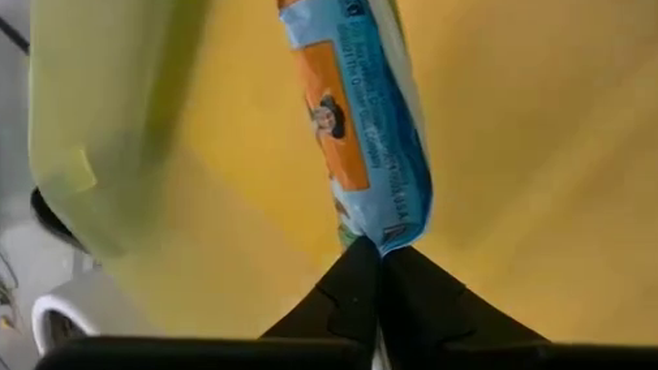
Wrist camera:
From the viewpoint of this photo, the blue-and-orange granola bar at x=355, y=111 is 3.6 inches away.
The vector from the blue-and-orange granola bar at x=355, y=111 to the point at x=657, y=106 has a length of 3.2 inches.
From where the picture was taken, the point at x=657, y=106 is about 4.3 inches away.
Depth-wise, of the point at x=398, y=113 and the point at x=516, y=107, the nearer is the point at x=398, y=113.
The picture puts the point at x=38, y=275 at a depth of 108.7 inches.
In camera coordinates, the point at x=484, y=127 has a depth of 5.3 inches.
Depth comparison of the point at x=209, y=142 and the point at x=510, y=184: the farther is the point at x=209, y=142.
